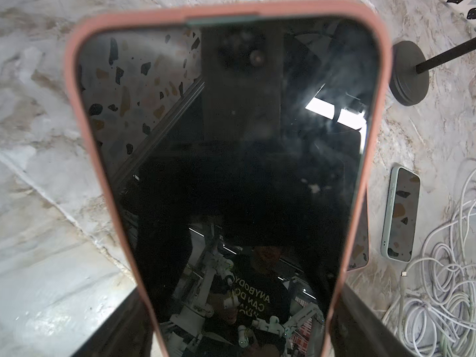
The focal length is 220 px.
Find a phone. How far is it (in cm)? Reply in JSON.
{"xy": [401, 210], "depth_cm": 38.1}
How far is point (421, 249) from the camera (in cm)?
42.1
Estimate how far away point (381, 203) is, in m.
0.38
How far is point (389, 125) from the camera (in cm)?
39.7
